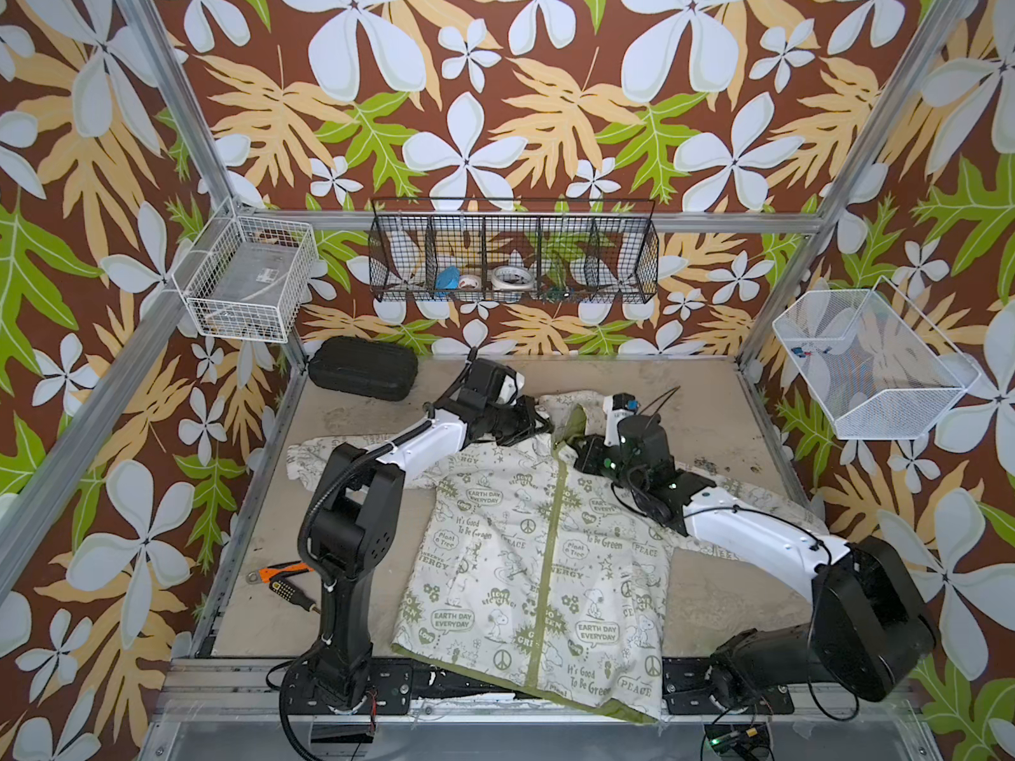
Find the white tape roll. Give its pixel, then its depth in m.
(503, 277), 1.001 m
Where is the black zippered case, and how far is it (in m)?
(384, 371), 1.135 m
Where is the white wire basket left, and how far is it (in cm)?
(250, 277), 88.0 cm
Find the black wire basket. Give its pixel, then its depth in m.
(607, 250), 0.994 m
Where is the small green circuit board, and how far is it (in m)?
(727, 740), 0.751 m
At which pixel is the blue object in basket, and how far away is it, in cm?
(448, 278), 94.6 cm
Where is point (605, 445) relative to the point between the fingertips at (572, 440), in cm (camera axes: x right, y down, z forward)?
3.9, 0.2, -9.5
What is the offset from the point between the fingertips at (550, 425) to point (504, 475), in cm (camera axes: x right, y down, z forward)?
-9.0, 10.9, 6.7
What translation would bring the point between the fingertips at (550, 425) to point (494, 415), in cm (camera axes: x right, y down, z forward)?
-11.1, -2.3, -11.5
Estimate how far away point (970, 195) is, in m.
0.665
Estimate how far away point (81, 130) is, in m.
0.611
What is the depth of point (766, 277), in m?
1.080
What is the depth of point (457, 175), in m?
0.896
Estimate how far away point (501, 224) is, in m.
0.945
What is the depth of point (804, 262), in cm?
101.6
